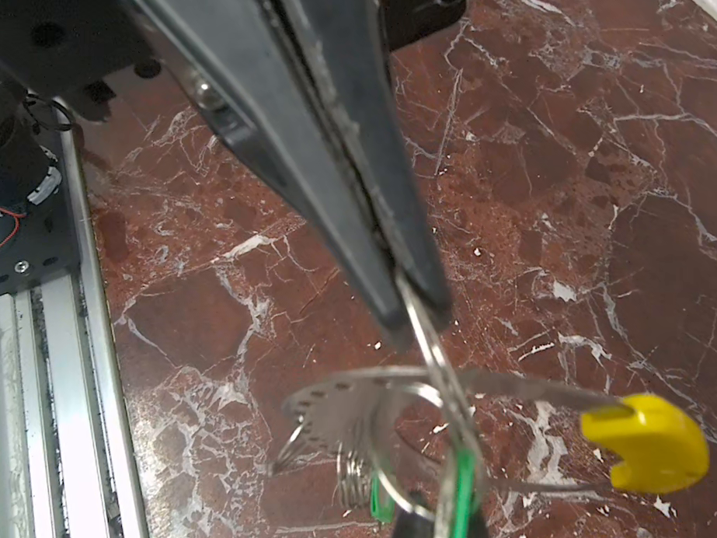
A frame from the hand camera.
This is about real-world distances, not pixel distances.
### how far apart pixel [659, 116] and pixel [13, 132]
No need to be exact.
0.59 m

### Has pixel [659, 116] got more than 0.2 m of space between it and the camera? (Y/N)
Y

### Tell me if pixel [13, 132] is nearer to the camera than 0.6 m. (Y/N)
Y

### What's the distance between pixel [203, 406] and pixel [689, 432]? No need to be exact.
0.37 m

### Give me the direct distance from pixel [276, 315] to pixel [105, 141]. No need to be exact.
0.25 m

